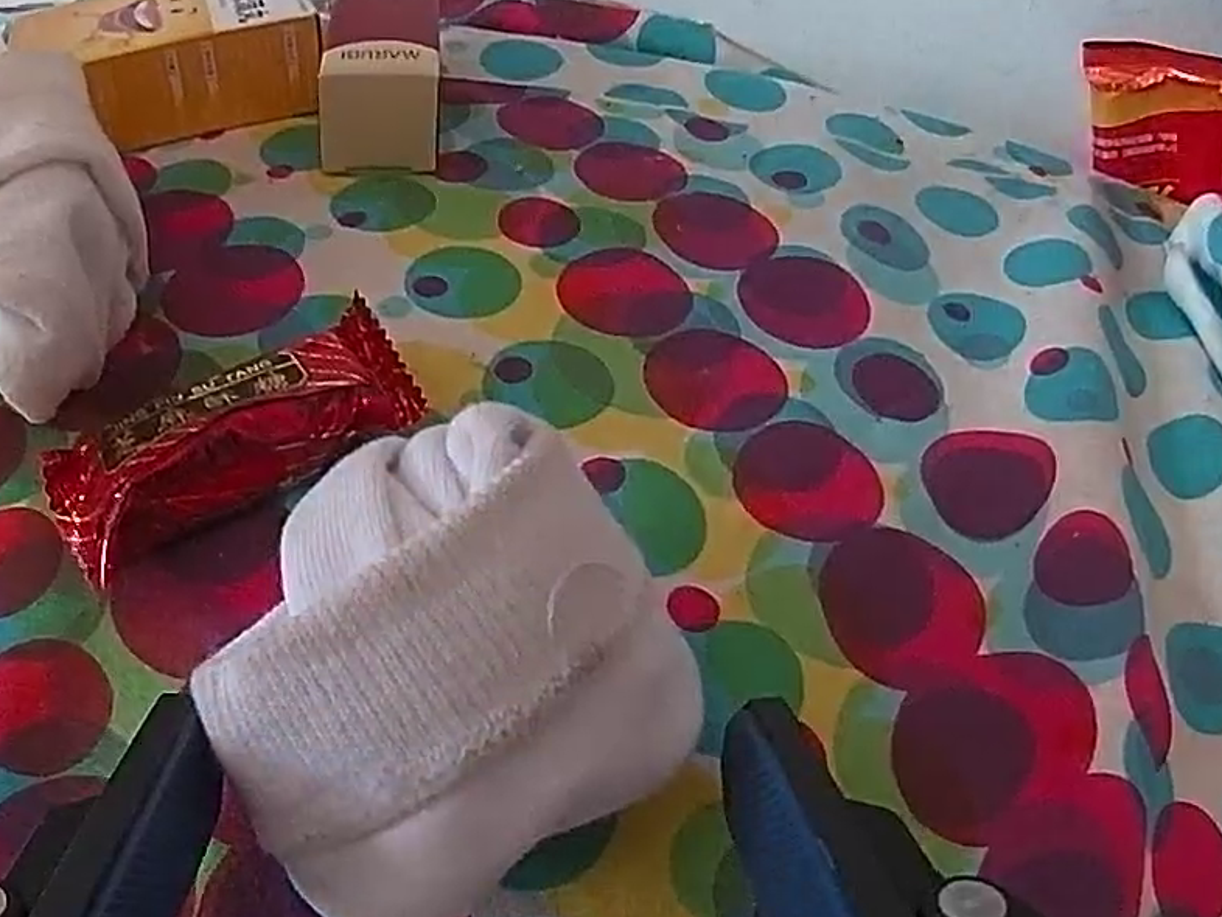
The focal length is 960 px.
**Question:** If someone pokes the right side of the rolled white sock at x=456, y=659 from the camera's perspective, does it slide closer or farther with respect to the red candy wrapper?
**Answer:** closer

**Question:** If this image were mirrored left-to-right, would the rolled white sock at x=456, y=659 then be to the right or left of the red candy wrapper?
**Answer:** left

